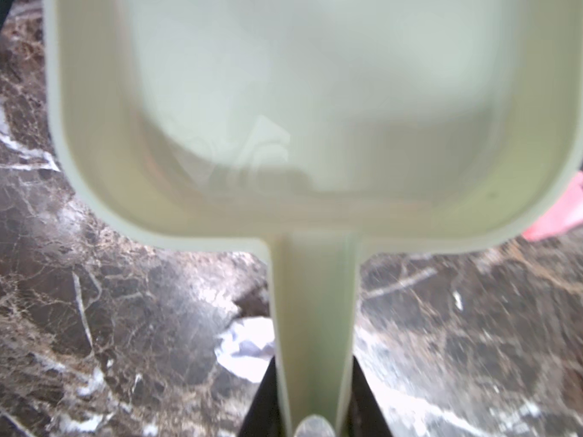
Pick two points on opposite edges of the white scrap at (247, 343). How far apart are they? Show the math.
Physical size ~ 3.6 cm
Edge pixels: (232, 374), (261, 316)
Size in the image = sqrt((261 - 232)**2 + (374 - 316)**2) = 65 px
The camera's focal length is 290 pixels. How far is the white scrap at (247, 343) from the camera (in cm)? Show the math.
Distance = focal length * physical size / size in the image = 290 * 3.6 / 65 = 16.1 cm
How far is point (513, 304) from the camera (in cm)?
17.4
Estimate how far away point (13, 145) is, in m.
0.159
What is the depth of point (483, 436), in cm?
18.2
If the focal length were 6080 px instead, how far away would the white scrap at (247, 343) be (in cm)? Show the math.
Distance = focal length * physical size / size in the image = 6080 * 3.6 / 65 = 336.7 cm
